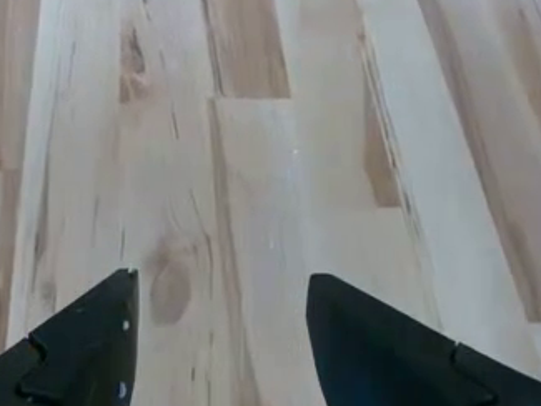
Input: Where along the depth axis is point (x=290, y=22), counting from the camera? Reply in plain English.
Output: It's roughly 12.7 inches from the lens.
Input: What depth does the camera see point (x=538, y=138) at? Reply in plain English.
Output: 12.4 inches, roughly.
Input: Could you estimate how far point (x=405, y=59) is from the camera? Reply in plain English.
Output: It's about 12.8 inches away.
